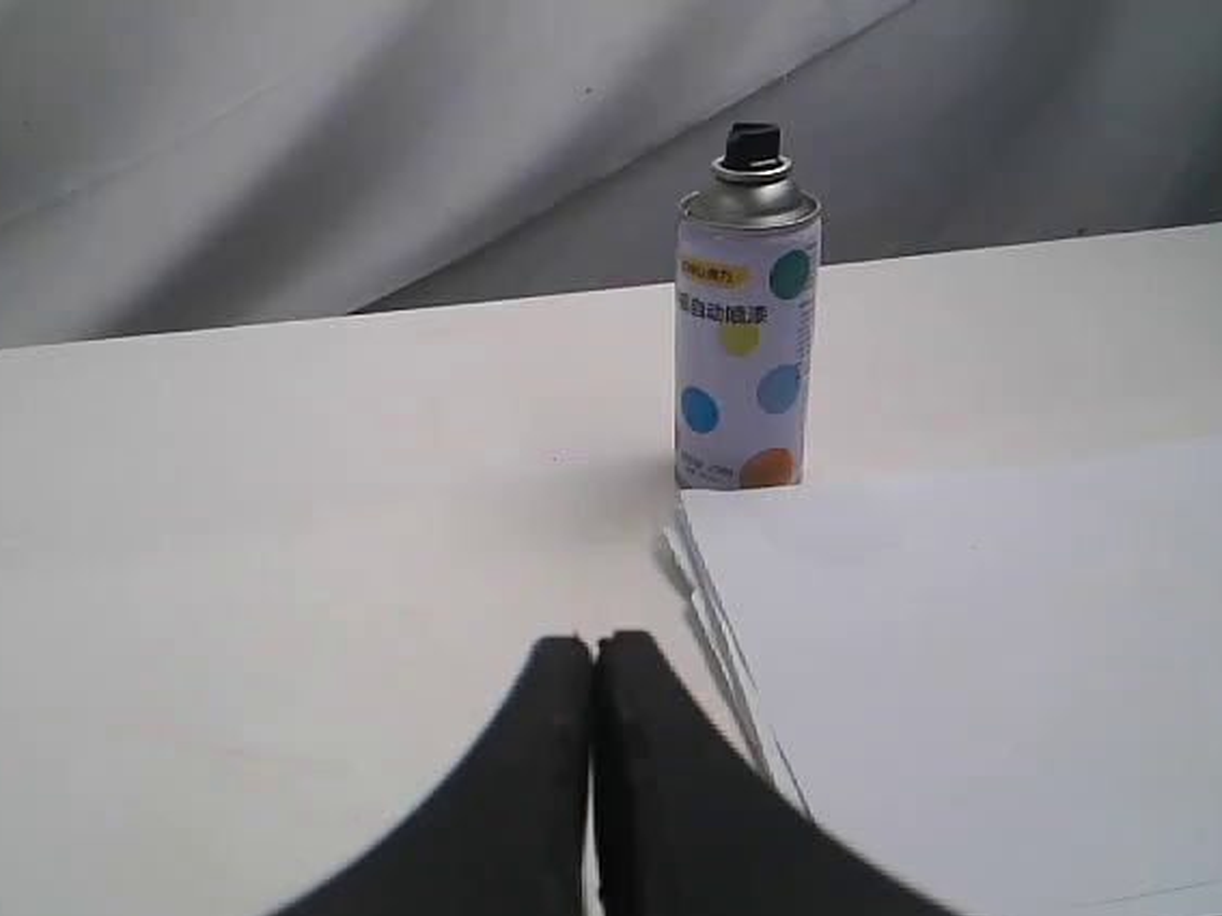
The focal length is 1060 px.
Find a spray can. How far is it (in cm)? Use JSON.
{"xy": [746, 341], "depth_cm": 43.5}
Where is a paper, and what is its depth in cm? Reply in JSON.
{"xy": [998, 671], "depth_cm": 37.3}
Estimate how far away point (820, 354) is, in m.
0.605
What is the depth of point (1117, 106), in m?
1.028
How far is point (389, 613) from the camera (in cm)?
42.4
